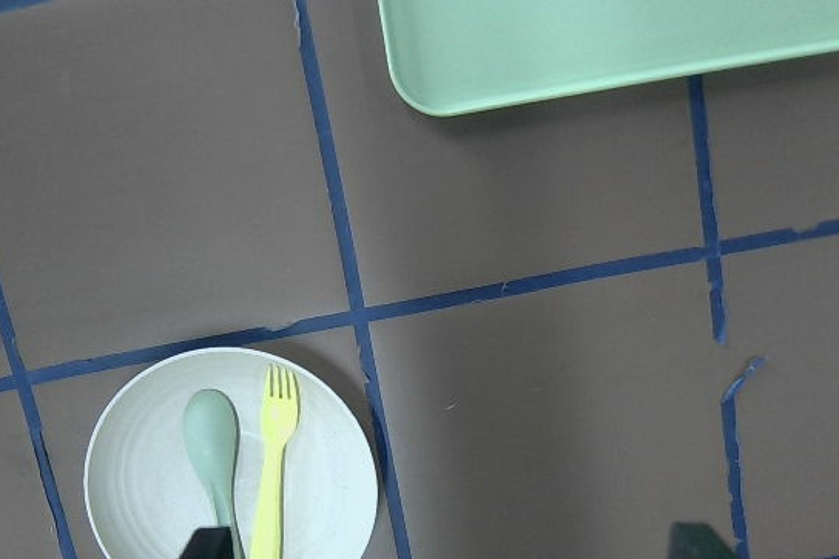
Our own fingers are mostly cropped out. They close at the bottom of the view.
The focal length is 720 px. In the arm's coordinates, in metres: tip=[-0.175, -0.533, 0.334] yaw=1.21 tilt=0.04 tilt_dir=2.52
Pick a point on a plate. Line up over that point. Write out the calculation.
Plate: at (144, 493)
Going straight down, the gripper lands at: (420, 343)
Gap right in the image ≈ -0.198 m
Gap up in the image ≈ -0.105 m
Image right, in the arm's axes = (cos(yaw), sin(yaw)) = (cos(1.21), sin(1.21)) = (0.353, 0.936)
Image up, in the arm's axes = (-sin(yaw), cos(yaw)) = (-0.936, 0.353)
Move = gap right * image right + gap up * image up = -0.198 * (0.353, 0.936) + (-0.105) * (-0.936, 0.353) = (0.028, -0.222) m
New position = tip + move = (-0.175, -0.533) + (0.028, -0.222) = (-0.147, -0.755) m
Distance to move = sqrt(0.028^2 + (-0.222)^2) = 0.224 m
Lined up before the move (within 0.02 m)? 0.224 >= 0.02, so no
